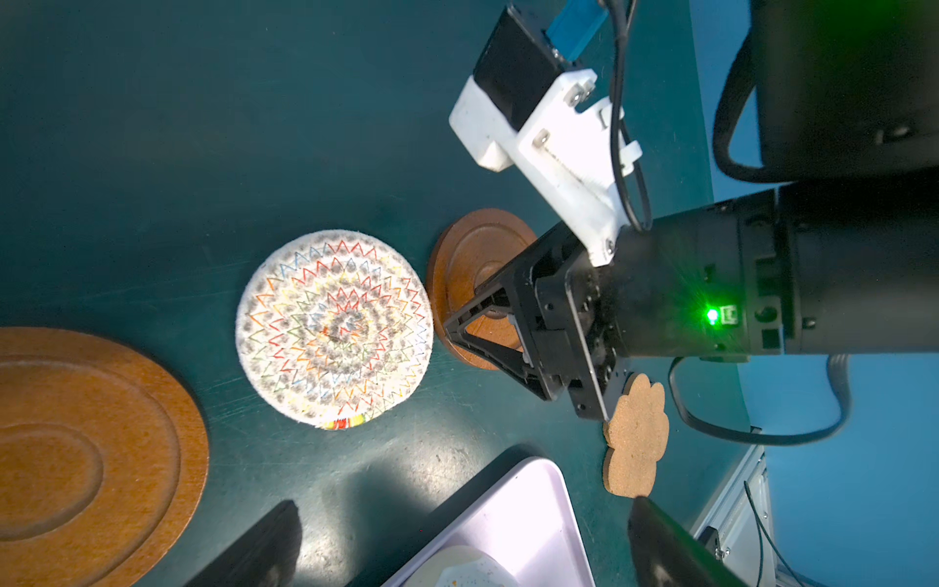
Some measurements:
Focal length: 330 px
- the whitish coaster at 335,328 L-R distance from jaws: left by 6.8 cm
- forward reach from the jaw tips to the paw-shaped cork coaster at 637,437: 19.8 cm
- sideways alignment to the paw-shaped cork coaster at 637,437: right by 18.7 cm
- the whitish coaster at 335,328 camera range: 18.1 cm
